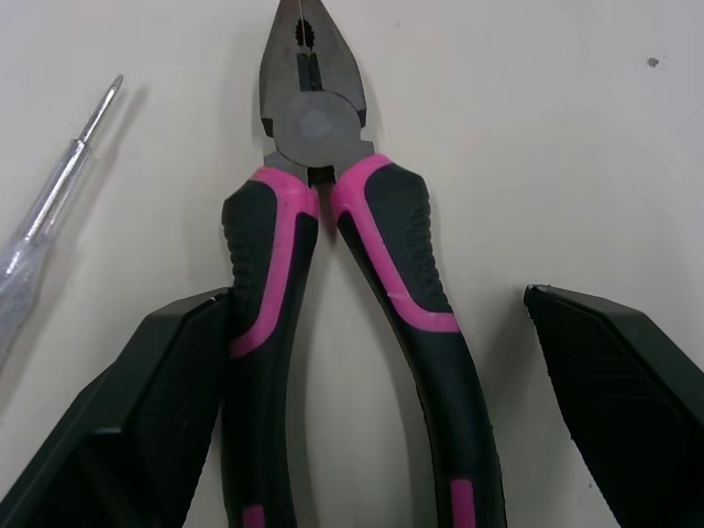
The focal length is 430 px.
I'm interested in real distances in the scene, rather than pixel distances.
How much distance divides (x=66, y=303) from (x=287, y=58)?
0.086 m

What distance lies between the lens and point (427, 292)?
90mm

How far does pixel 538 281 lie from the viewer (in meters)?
0.110

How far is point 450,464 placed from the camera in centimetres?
8.1

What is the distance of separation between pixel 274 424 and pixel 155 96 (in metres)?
0.100

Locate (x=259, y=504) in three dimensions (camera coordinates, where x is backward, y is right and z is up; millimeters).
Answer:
(-78, -17, -44)

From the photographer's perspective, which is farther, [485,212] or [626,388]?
[485,212]

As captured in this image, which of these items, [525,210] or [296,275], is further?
[525,210]

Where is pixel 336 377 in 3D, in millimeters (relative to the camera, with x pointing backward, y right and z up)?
(-102, -3, -27)

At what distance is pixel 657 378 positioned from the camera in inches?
2.35

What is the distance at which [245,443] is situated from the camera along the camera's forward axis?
80mm

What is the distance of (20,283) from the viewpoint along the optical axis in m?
0.108

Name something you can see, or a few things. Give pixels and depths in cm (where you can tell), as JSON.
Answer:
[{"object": "clear-handled screwdriver", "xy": [55, 187]}, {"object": "pink-and-black pliers", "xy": [290, 219], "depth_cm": 9.6}]

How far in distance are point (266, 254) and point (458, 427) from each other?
0.171 ft

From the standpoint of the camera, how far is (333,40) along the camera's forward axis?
0.381ft

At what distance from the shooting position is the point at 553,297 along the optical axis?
0.087 metres

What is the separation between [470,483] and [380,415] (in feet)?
0.083
